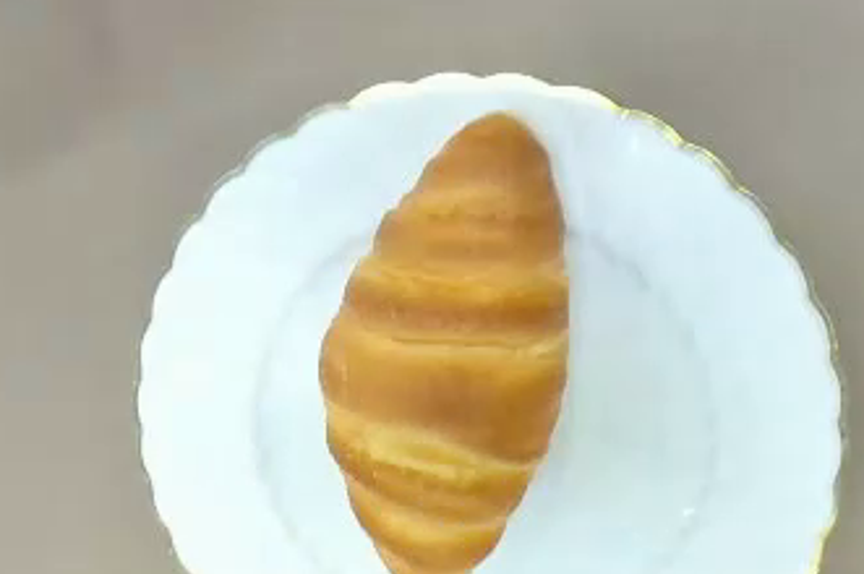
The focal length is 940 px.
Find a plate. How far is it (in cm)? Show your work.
Position in the image: (679, 497)
Edges: (139, 412), (839, 412)
Apparent size = 839 - 139 = 700 px
Actual size: about 22.0 cm
Depth = focal length * actual size / apparent size = 940 * 22.0 / 700 = 29.5 cm
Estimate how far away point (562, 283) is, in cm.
24.8
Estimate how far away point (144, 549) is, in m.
0.333
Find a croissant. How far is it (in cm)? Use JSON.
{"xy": [442, 361], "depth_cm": 24.0}
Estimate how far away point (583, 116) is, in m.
0.250
